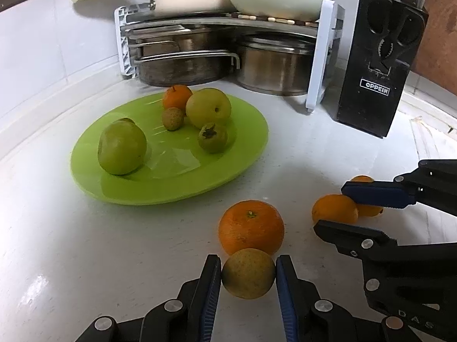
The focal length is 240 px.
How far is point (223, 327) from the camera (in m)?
0.127
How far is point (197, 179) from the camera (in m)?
0.190
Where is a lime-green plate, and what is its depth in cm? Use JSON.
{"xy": [178, 170], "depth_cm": 21.2}
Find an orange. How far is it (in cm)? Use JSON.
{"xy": [251, 224], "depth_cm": 14.0}
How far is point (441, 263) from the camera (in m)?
0.082
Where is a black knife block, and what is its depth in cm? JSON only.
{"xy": [389, 30], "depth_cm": 18.8}
